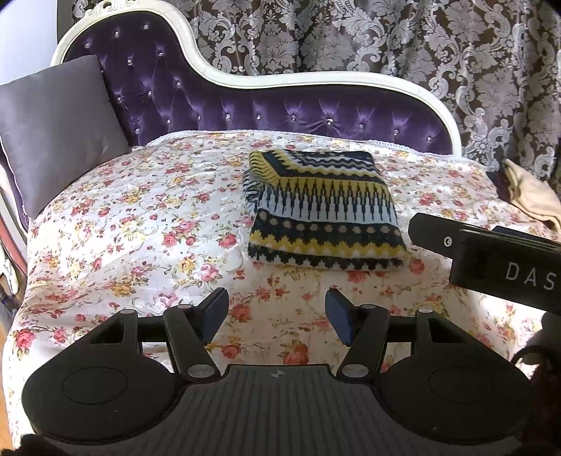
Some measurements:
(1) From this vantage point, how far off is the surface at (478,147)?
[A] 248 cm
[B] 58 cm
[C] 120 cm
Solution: [B]
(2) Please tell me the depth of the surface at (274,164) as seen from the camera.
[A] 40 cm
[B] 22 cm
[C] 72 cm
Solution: [A]
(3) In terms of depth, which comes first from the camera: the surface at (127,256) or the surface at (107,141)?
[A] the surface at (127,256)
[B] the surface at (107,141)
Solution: [A]
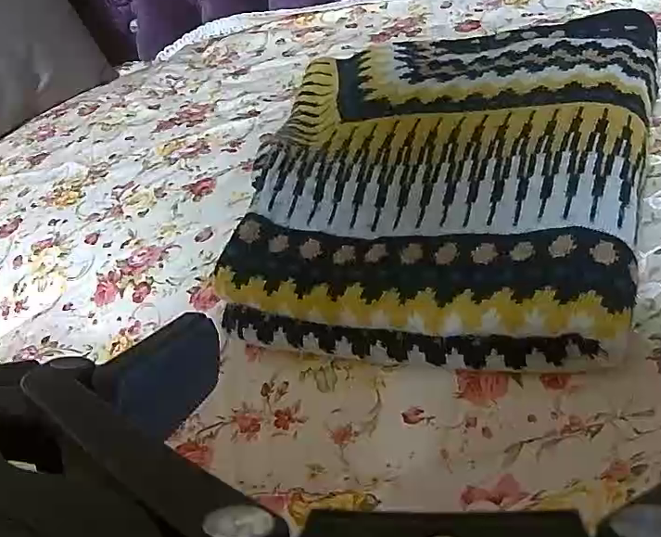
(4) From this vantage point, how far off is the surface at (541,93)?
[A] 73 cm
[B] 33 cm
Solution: [B]
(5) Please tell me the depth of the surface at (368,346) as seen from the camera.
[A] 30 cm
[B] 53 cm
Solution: [A]
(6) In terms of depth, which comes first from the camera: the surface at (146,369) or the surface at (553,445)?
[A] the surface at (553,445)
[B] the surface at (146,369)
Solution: [B]
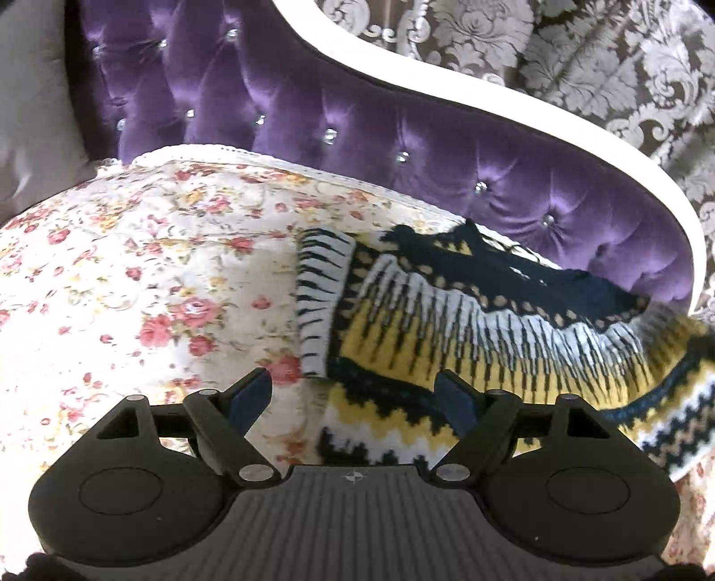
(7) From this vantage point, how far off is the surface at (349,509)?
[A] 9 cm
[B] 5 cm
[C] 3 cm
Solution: [B]
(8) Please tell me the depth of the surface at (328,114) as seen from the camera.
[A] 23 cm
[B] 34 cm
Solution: [B]
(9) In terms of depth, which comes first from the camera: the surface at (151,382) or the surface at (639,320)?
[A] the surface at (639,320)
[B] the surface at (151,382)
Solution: [B]
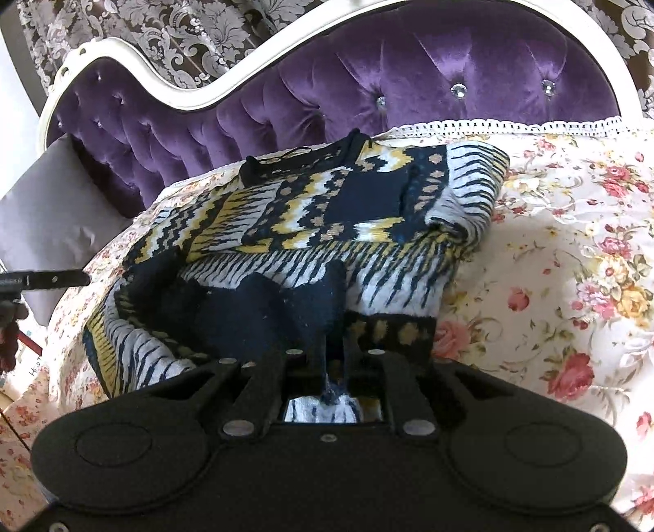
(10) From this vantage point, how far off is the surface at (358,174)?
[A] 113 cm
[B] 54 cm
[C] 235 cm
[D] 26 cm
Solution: [D]
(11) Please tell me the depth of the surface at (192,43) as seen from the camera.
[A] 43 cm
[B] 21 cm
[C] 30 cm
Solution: [A]
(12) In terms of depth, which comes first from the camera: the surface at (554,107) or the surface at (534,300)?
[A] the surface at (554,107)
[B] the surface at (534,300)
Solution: [B]
